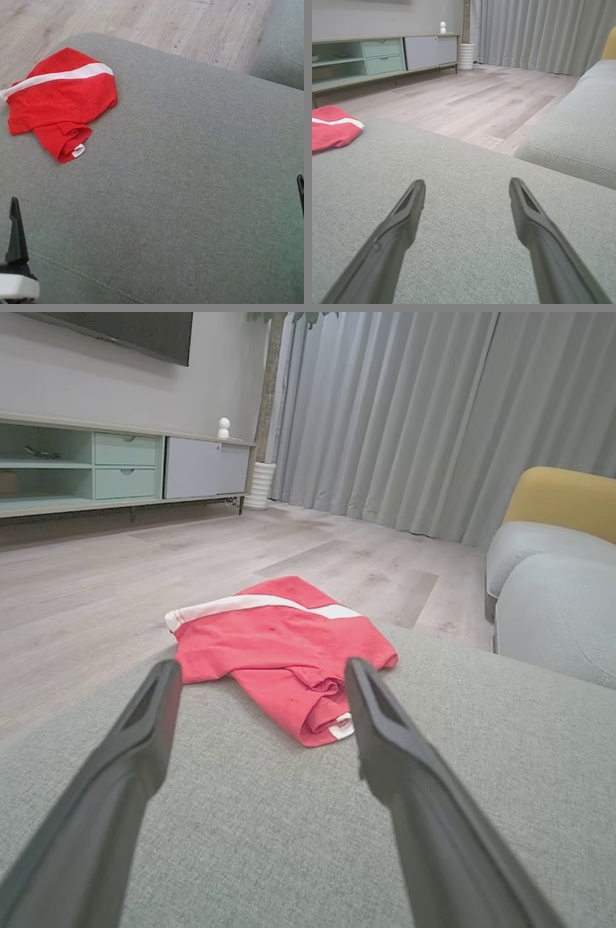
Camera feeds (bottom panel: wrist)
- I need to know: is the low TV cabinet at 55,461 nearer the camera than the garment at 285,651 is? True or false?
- False
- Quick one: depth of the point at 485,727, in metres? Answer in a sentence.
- From the lens, the point at 485,727 is about 0.341 m away.
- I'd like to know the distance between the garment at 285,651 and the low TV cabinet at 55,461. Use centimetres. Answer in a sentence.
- The direct distance between the garment at 285,651 and the low TV cabinet at 55,461 works out to 181.8 cm.
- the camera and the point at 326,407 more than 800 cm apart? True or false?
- False
